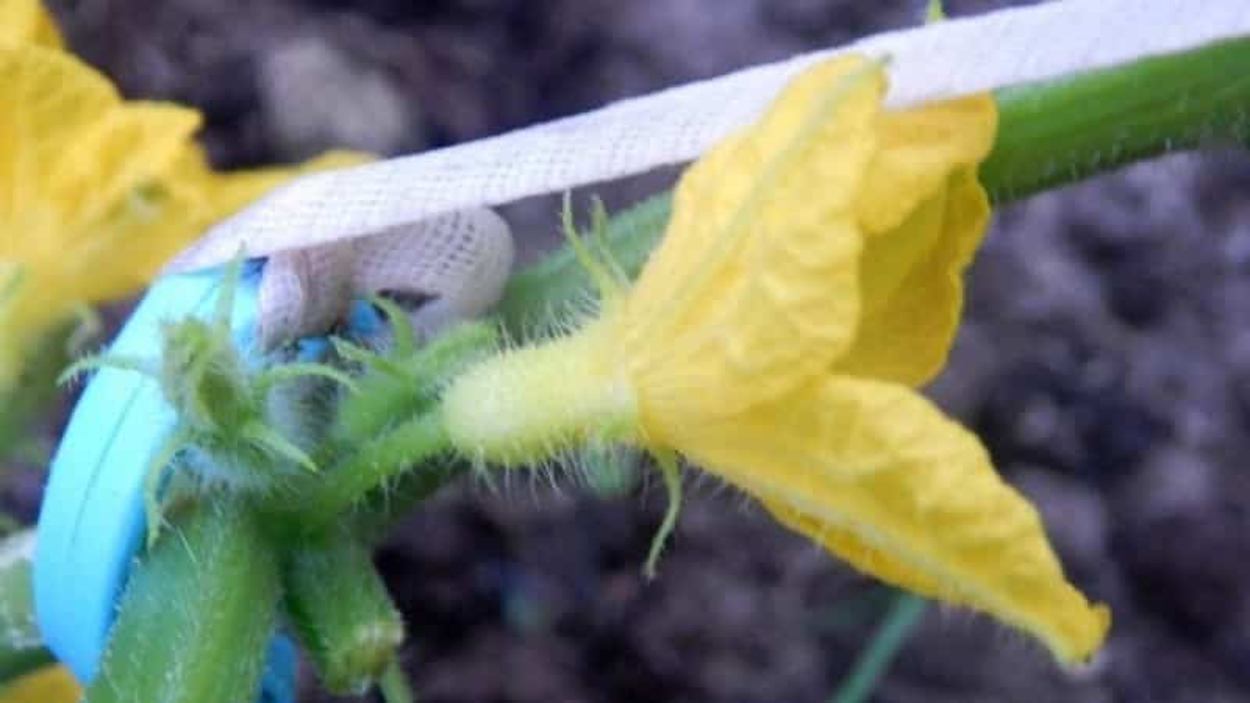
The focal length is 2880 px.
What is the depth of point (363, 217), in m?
0.20
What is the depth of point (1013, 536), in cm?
17.9
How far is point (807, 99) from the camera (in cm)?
18.2
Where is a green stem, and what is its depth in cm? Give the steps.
Pixel: (372, 469)
Edges: (300, 516), (441, 424)
Size in the image = √((441 - 300)² + (516 - 424)²) = 168 px
Physical size ≈ 1.2 cm
Distance = focal length · physical size / size in the image = 2880 · 1.2 / 168 = 20.6 cm
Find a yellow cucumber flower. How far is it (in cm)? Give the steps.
Pixel: (805, 352)
Edges: (669, 225), (1105, 633)
Size in the image = √((1105 - 669)² + (633 - 225)²) = 597 px
Physical size ≈ 3.9 cm
Distance = focal length · physical size / size in the image = 2880 · 3.9 / 597 = 18.8 cm
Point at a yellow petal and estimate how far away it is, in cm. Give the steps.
Pixel: (903, 502)
Edges: (691, 424), (1107, 620)
Size in the image = √((1107 - 691)² + (620 - 424)²) = 460 px
Physical size ≈ 2.9 cm
Distance = focal length · physical size / size in the image = 2880 · 2.9 / 460 = 18.2 cm
